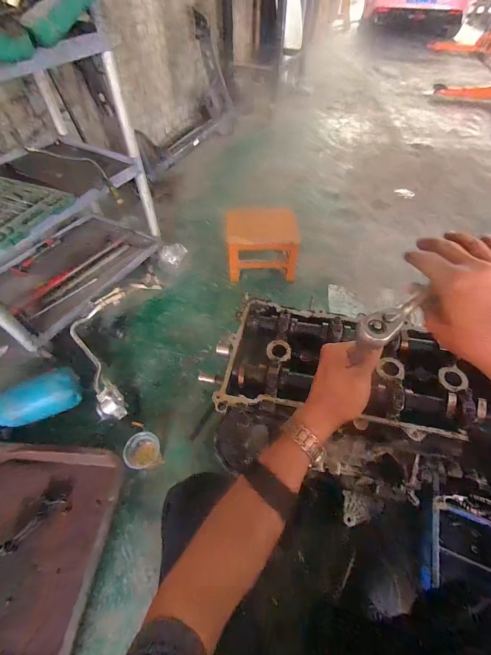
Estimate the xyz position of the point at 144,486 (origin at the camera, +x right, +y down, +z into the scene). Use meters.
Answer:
(-0.291, 0.457, 0.815)

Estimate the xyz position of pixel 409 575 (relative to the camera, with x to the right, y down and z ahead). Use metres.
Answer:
(0.384, 0.579, 0.652)

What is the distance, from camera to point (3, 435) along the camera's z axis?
0.747m

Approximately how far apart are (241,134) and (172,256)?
130.4cm

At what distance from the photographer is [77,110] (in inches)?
49.24

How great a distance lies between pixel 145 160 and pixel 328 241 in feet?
3.570

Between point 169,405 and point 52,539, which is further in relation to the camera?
point 169,405

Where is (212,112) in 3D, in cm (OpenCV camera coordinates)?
(-22.6, -146.5, 189.5)

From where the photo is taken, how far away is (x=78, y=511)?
76.3 centimetres

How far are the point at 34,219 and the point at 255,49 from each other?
2226 mm

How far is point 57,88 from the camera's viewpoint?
3.745ft

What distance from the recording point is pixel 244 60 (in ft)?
6.628

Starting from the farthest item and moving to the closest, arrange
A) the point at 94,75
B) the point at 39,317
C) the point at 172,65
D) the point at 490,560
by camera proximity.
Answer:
the point at 172,65 > the point at 94,75 > the point at 39,317 > the point at 490,560

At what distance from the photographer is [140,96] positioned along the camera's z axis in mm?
1556

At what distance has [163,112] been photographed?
1.697 metres

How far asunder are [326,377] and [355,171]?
2.122 m

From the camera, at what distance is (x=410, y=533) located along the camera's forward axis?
67.7 cm

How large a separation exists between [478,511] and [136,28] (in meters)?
2.418

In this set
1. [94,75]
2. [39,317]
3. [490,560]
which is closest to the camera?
[490,560]

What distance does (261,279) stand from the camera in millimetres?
1260

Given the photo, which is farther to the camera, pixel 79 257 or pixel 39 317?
pixel 79 257

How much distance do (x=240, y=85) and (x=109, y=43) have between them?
109.6cm
